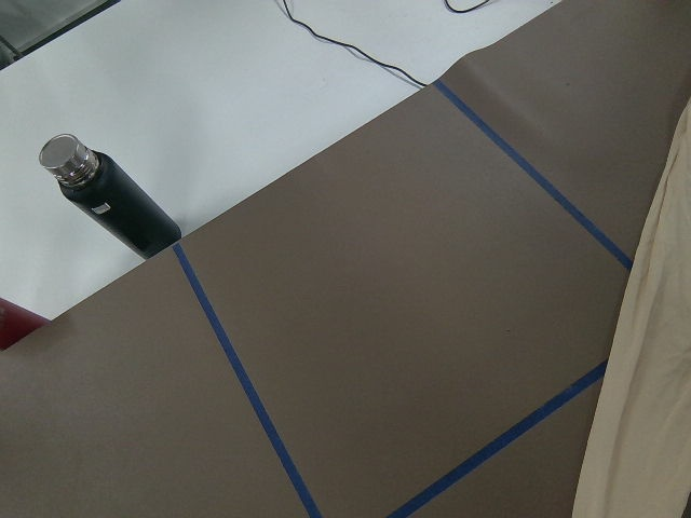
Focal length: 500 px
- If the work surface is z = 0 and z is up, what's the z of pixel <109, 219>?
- Approximately 3.4 centimeters.
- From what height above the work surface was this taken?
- Approximately 52.0 centimeters.
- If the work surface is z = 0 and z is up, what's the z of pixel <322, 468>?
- Approximately 0.0 centimeters.
